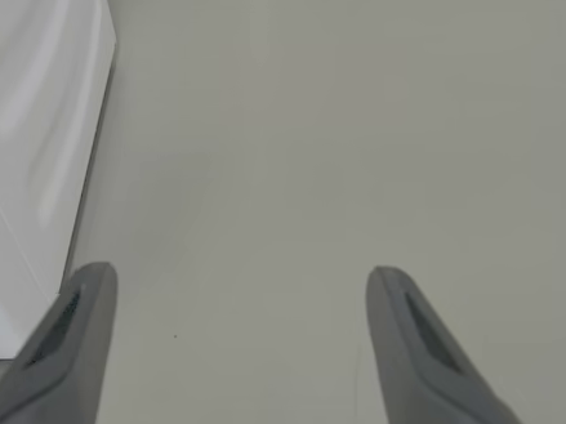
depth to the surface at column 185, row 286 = 48 centimetres.
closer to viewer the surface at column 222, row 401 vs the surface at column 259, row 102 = The surface at column 222, row 401.
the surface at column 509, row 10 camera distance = 69 centimetres.
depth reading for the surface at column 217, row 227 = 52 centimetres.
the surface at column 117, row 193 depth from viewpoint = 54 centimetres.
